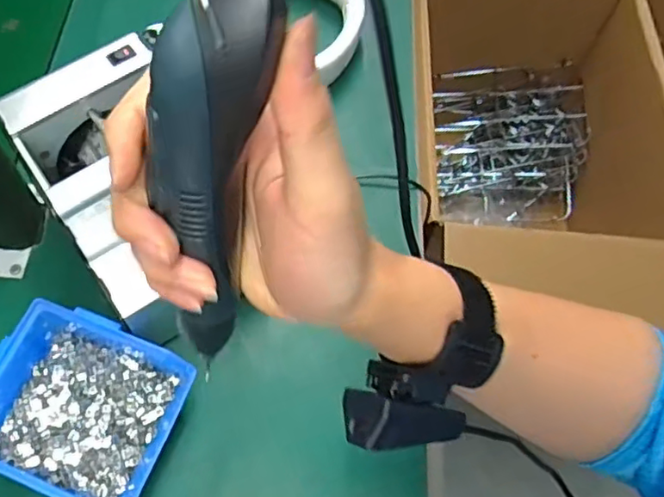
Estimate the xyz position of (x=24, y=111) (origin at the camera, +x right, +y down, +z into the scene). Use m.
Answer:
(-0.224, -0.100, 0.414)

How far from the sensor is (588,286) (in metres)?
1.179

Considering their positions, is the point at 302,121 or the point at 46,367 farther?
the point at 46,367

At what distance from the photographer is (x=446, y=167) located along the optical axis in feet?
5.063

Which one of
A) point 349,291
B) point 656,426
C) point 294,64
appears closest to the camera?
point 294,64

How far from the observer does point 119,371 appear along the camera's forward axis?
1.487 feet

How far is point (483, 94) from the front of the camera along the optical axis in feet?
5.282

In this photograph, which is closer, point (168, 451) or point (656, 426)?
point (656, 426)

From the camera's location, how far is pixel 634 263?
1157 millimetres

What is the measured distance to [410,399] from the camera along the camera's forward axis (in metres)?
0.334

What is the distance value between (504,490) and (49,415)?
96.1 cm

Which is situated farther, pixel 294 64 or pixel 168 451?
pixel 168 451

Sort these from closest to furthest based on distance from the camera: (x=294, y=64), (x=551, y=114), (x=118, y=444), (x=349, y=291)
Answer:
(x=294, y=64) < (x=349, y=291) < (x=118, y=444) < (x=551, y=114)

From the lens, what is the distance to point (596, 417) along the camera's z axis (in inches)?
15.41

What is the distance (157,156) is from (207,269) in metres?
0.054

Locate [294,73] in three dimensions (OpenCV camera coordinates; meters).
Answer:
(-0.013, -0.057, 0.199)

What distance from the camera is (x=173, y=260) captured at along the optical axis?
9.29 inches

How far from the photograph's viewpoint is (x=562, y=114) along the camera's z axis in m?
1.563

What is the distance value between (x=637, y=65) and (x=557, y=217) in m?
0.391

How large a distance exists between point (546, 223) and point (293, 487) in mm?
1306

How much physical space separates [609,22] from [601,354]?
127.4cm

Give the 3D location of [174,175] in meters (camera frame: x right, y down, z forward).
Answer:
(-0.060, -0.027, 0.224)

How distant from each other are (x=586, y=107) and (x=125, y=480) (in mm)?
1439
